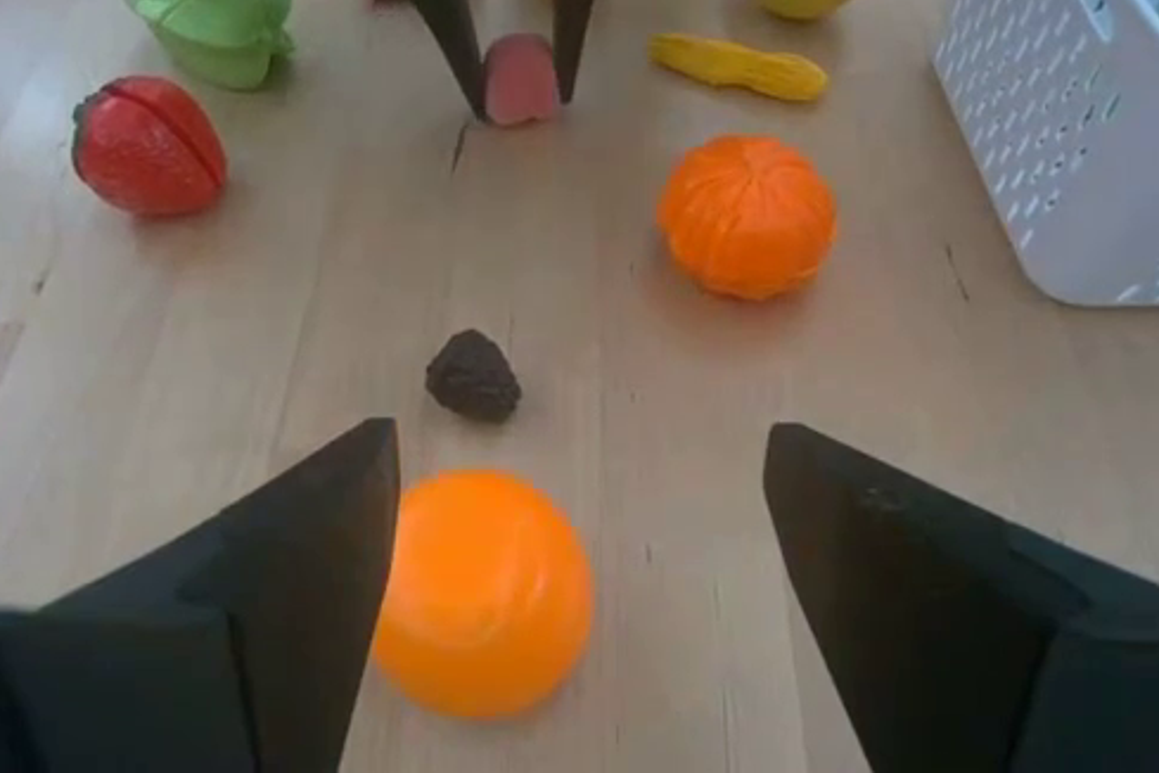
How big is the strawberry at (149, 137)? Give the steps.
Real span ≈ 4.6 cm
Edges: (149, 77), (149, 216)
Span in pixels = 216 - 77 = 139 px
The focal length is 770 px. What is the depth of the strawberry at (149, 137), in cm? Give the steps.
Distance from the camera = focal length * real span / span in pixels = 770 * 4.6 / 139 = 25.5 cm
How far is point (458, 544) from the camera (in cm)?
15.9
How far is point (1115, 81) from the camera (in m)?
0.186
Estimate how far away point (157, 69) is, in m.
0.320
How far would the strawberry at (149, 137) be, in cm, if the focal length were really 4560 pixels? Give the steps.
Distance from the camera = focal length * real span / span in pixels = 4560 * 4.6 / 139 = 150.9 cm
